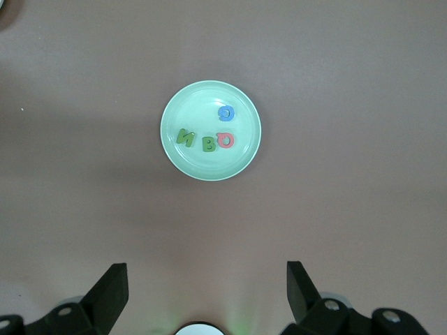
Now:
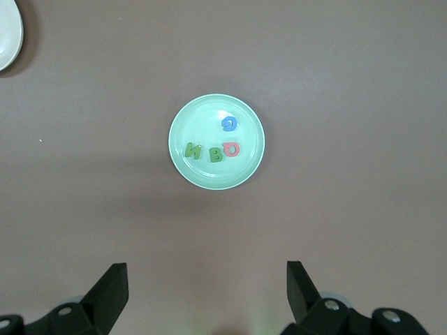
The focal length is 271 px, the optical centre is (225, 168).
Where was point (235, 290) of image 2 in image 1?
[214, 280]
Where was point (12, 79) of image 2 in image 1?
out of view
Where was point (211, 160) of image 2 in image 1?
[204, 150]
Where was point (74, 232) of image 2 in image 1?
[54, 208]
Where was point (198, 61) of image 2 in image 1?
[200, 43]
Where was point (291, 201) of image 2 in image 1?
[280, 198]
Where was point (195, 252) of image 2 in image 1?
[179, 240]
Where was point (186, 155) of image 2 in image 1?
[177, 141]
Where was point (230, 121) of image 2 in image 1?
[227, 111]
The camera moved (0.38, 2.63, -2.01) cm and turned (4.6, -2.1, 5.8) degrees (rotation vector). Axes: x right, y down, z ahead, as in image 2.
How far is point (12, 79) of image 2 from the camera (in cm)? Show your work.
Match in image 1: out of view, so can't triangulate
Depth by eye ≈ 56.5 cm
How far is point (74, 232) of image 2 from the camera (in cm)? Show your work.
Match in image 1: (54, 208)
Lens distortion: small
Corrected for the turn = (54, 208) rotated by (-4.6, 2.1, -5.8) degrees = (71, 246)
Disparity in y = 246 - 232 = 14 px
Pixels from centre = 246 - 168 = 78 px
Depth = (focal length · move down - pixels from centre · move ahead) / disparity = (271 · 2.63 - 78 · (-2.01)) / 14 = (712.73 - (-156.78)) / 14 = 869.51 / 14 = 62.1 cm
